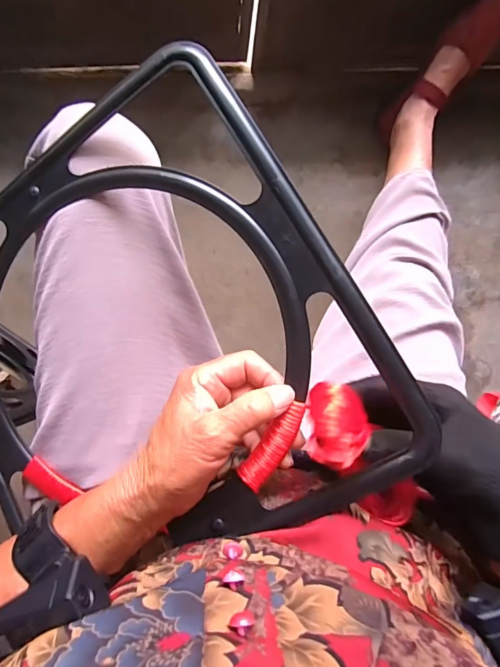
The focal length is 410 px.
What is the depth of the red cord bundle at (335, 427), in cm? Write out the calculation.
Edge pixels: (340, 384), (340, 472)
Actual size: about 5.5 cm
Size in pixels = 472 - 384 = 88 px
Depth = focal length * actual size / size in pixels = 410 * 5.5 / 88 = 25.6 cm
